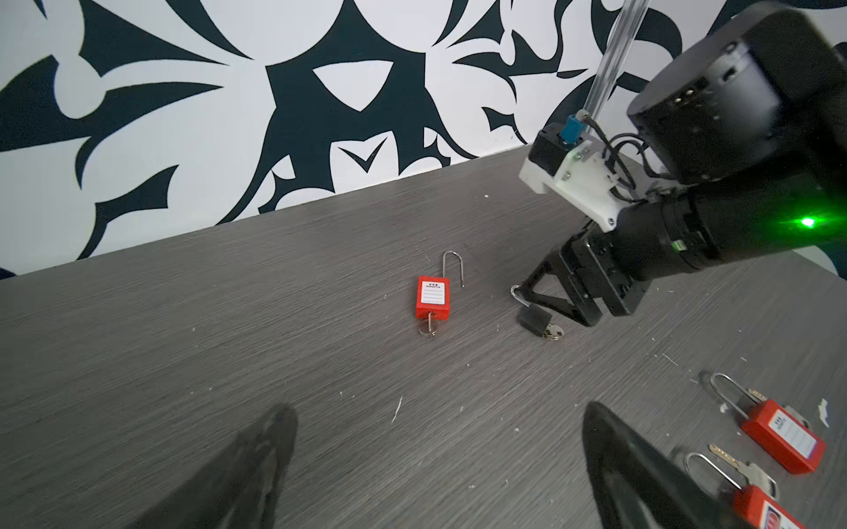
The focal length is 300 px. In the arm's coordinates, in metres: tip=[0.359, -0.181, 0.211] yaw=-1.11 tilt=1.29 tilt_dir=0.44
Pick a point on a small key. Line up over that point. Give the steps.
Small key: pixel (751, 471)
Spot straight below the gripper: (414, 524)
Gap right in the image ≈ 0.306 m
Gap up in the image ≈ 0.032 m
Image right, in the arm's axes = (cos(yaw), sin(yaw)) = (cos(-1.11), sin(-1.11)) = (0.445, -0.896)
Image up, in the arm's axes = (-sin(yaw), cos(yaw)) = (0.896, 0.445)
Move = gap right × image right + gap up × image up = 0.306 × (0.445, -0.896) + 0.032 × (0.896, 0.445) = (0.165, -0.260) m
Goal = tip + move = (0.359, -0.181) + (0.165, -0.260) = (0.524, -0.441) m
Length of the move = √(0.165² + (-0.260)²) = 0.308 m
Lined up to begin with (within 0.02 m)? 0.308 ≥ 0.02, so no
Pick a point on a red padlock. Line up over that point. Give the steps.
Red padlock: pixel (781, 432)
Spot straight below the gripper: (414, 524)
Gap right in the image ≈ 0.339 m
Gap up in the image ≈ 0.056 m
Image right, in the arm's axes = (cos(yaw), sin(yaw)) = (cos(-1.11), sin(-1.11)) = (0.445, -0.896)
Image up, in the arm's axes = (-sin(yaw), cos(yaw)) = (0.896, 0.445)
Move = gap right × image right + gap up × image up = 0.339 × (0.445, -0.896) + 0.056 × (0.896, 0.445) = (0.201, -0.279) m
Goal = tip + move = (0.359, -0.181) + (0.201, -0.279) = (0.560, -0.460) m
Length of the move = √(0.201² + (-0.279)²) = 0.344 m
Lined up to begin with (within 0.02 m)? 0.344 ≥ 0.02, so no
